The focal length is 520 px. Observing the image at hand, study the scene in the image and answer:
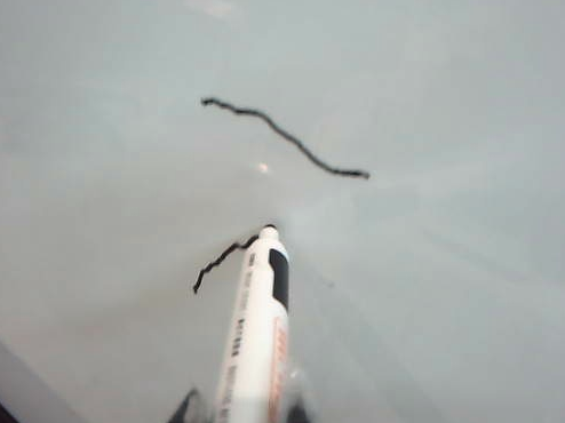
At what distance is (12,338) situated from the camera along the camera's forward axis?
1.226ft

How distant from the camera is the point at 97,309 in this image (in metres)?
0.29

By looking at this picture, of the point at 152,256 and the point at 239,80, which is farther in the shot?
the point at 152,256

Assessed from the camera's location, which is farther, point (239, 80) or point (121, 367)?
point (121, 367)

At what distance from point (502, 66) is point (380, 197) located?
5.1 centimetres

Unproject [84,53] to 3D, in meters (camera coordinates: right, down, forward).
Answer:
(-0.084, -0.067, 0.221)

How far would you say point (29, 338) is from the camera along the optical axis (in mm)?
357

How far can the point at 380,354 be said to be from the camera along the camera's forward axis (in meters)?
0.19

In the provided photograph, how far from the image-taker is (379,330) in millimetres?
183

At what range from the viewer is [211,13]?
0.587 ft

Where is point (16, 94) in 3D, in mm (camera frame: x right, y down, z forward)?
(-132, -58, 261)

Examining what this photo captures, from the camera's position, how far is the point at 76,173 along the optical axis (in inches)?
10.05

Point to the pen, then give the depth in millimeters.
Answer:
(253, 348), 111 millimeters

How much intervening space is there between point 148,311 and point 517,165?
0.617ft

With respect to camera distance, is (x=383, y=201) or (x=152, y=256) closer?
(x=383, y=201)

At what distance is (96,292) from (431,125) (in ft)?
0.68

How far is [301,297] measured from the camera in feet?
0.65

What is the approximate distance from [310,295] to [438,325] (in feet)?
0.16
